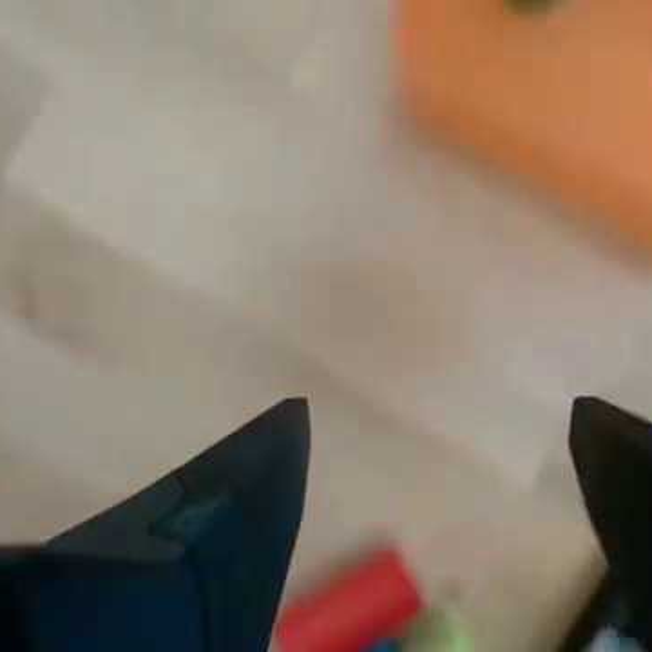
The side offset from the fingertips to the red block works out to 2.9 cm left.
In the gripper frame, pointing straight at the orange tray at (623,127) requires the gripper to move up.
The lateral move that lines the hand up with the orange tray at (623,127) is 8.7 cm right.
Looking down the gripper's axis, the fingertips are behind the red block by 8.4 cm.
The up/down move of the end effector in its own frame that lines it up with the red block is 13.3 cm down.
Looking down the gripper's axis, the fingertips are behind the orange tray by 15.9 cm.
